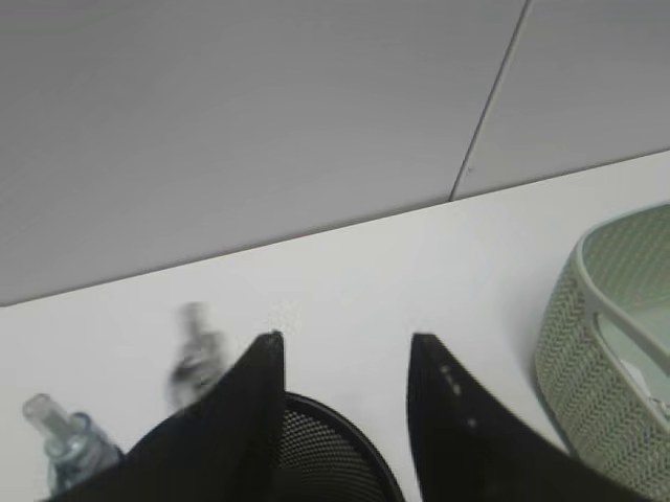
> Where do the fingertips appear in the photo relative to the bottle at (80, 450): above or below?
above
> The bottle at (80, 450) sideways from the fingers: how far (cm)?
5.8 cm left
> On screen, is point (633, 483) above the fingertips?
no
